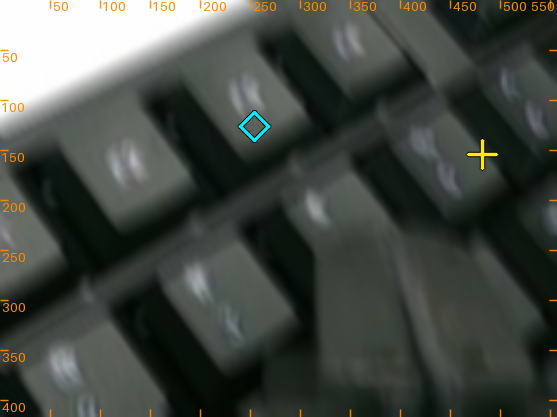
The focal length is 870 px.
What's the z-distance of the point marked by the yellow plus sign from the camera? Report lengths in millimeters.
It's about 123 mm away.

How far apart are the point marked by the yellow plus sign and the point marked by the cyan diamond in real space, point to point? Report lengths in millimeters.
That's roughly 33 mm.

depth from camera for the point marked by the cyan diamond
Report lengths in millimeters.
It's 117 mm away.

